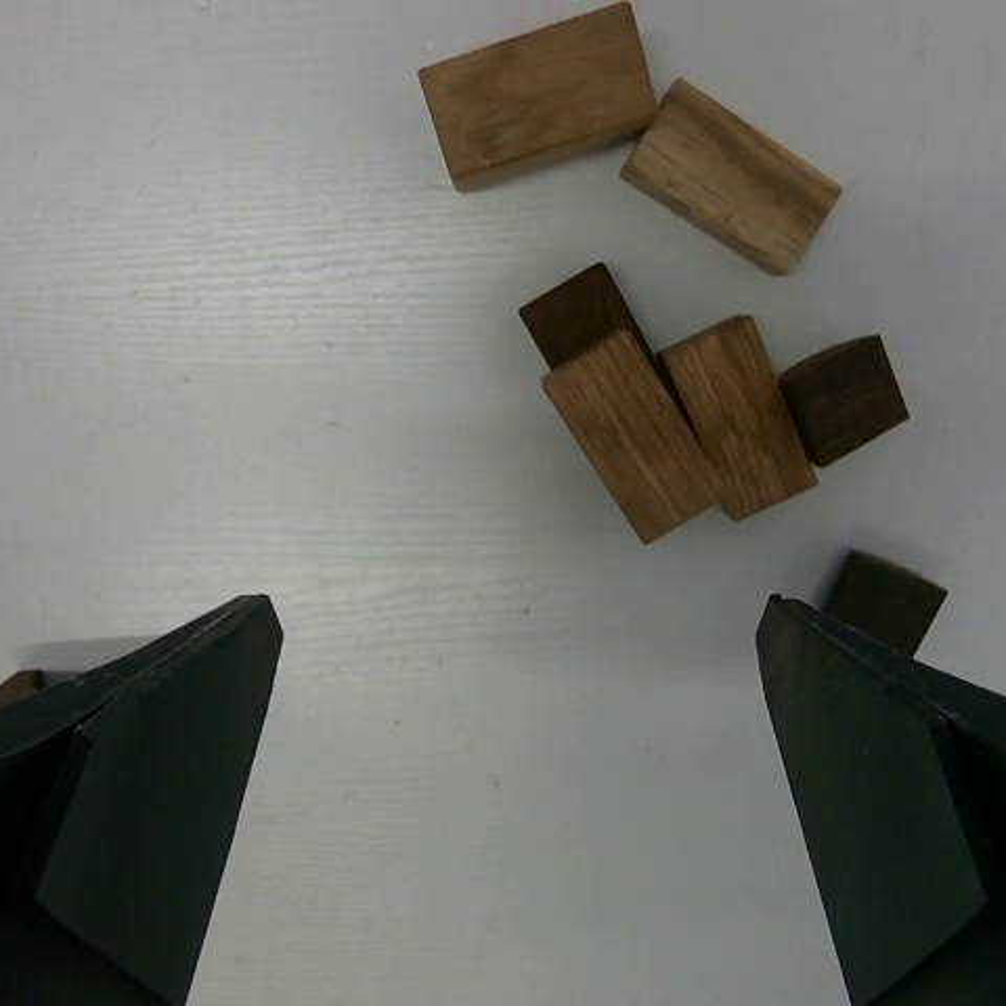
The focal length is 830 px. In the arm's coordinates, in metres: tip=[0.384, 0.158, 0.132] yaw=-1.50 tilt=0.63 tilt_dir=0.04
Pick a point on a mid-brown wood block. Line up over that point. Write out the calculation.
Mid-brown wood block: pixel (703, 162)
Spot straight below the gripper: (509, 474)
Gap right in the picture ≈ 0.057 m
Gap up in the picture ≈ 0.094 m
Picture right, in the arm's axes = (cos(yaw), sin(yaw)) = (cos(-1.50), sin(-1.50)) = (0.071, -0.997)
Picture up, in the arm's axes = (-sin(yaw), cos(yaw)) = (0.997, 0.071)
Move = gap right × picture right + gap up × picture up = 0.057 × (0.071, -0.997) + 0.094 × (0.997, 0.071) = (0.098, -0.050) m
Target = tip + move = (0.384, 0.158) + (0.098, -0.050) = (0.482, 0.108) m
Length of the move = √(0.098² + (-0.050)²) = 0.110 m
Lined up before moving (within 0.02 m)? 0.110 ≥ 0.02, so no
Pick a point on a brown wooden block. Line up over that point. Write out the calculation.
Brown wooden block: pixel (722, 376)
Spot straight below the gripper: (509, 474)
Gap right in the picture ≈ 0.065 m
Gap up in the picture ≈ 0.032 m
Picture right, in the arm's axes = (cos(yaw), sin(yaw)) = (cos(-1.50), sin(-1.50)) = (0.071, -0.997)
Picture up, in the arm's axes = (-sin(yaw), cos(yaw)) = (0.997, 0.071)
Move = gap right × picture right + gap up × picture up = 0.065 × (0.071, -0.997) + 0.032 × (0.997, 0.071) = (0.037, -0.063) m
Target = tip + move = (0.384, 0.158) + (0.037, -0.063) = (0.421, 0.095) m
Length of the move = √(0.037² + (-0.063)²) = 0.073 m
Lined up before moving (within 0.02 m)? 0.073 ≥ 0.02, so no
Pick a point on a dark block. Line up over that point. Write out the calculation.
Dark block: pixel (843, 397)
Spot straight below the gripper: (509, 474)
Gap right in the picture ≈ 0.103 m
Gap up in the picture ≈ 0.027 m
Picture right, in the arm's axes = (cos(yaw), sin(yaw)) = (cos(-1.50), sin(-1.50)) = (0.071, -0.997)
Picture up, in the arm's axes = (-sin(yaw), cos(yaw)) = (0.997, 0.071)
Move = gap right × picture right + gap up × picture up = 0.103 × (0.071, -0.997) + 0.027 × (0.997, 0.071) = (0.034, -0.101) m
Target = tip + move = (0.384, 0.158) + (0.034, -0.101) = (0.418, 0.057) m
Length of the move = √(0.034² + (-0.101)²) = 0.107 m
Lined up before moving (within 0.02 m)? 0.107 ≥ 0.02, so no
